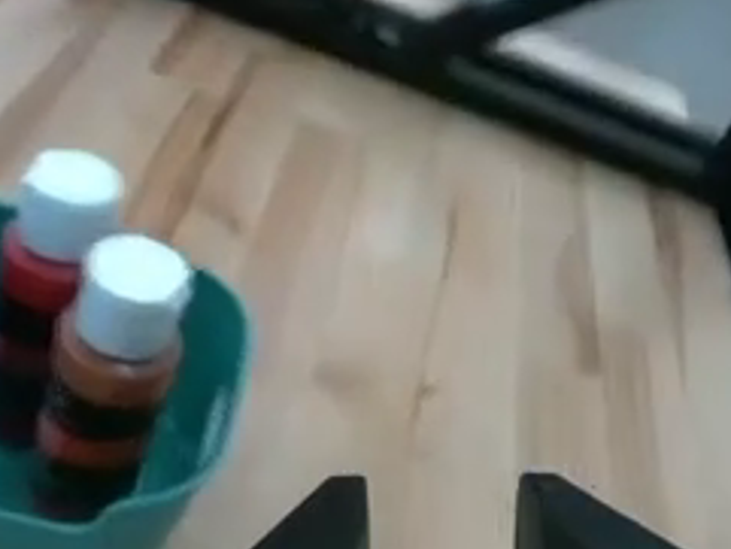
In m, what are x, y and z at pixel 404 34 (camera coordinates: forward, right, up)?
(0.625, 0.025, 0.149)

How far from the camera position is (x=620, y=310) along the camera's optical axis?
518 millimetres

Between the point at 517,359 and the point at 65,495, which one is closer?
the point at 65,495

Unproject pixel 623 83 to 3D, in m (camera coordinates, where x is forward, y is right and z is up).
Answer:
(0.749, 0.194, 0.143)

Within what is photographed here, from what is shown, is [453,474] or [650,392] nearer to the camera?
[453,474]

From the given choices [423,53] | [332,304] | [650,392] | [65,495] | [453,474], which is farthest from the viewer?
[423,53]

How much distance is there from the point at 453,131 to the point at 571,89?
11.3cm

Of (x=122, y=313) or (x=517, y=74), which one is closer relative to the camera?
(x=122, y=313)

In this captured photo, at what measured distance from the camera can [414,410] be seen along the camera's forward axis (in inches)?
15.84

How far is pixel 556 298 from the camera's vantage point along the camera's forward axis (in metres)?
0.505

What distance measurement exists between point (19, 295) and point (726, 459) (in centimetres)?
32.4

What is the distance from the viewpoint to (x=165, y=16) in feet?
1.951

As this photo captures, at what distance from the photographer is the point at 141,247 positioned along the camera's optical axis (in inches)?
10.33

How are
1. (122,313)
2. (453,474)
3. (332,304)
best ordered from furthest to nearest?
1. (332,304)
2. (453,474)
3. (122,313)

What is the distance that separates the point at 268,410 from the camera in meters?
0.375

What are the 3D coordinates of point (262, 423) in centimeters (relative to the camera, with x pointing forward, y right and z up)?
(37.0, -3.9, -5.7)

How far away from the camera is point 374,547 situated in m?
0.342

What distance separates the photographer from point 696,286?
568mm

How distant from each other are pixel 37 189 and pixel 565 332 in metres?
0.291

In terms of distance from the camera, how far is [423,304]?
1.513ft

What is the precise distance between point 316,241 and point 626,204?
0.775ft

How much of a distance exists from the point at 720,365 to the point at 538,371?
0.119 m

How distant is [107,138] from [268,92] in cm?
11.9
